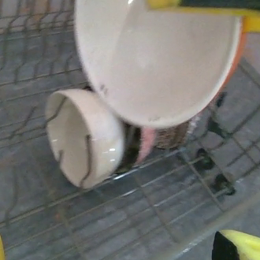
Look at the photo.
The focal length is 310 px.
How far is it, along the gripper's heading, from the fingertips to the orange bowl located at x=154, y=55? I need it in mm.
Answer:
Looking down the gripper's axis, the fingertips are behind the orange bowl located at x=154, y=55 by 141 millimeters.
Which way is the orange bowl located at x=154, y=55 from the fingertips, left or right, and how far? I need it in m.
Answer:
Compared with the fingertips, the orange bowl located at x=154, y=55 sits off to the side by 0.031 meters right.
